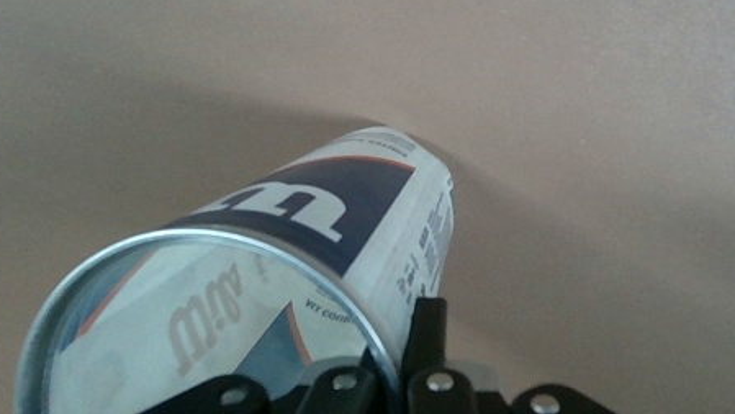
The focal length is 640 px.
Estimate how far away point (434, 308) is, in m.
0.154
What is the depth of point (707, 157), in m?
0.325
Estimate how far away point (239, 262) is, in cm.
19.7
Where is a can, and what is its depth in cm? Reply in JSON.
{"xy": [244, 308], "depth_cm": 19.1}
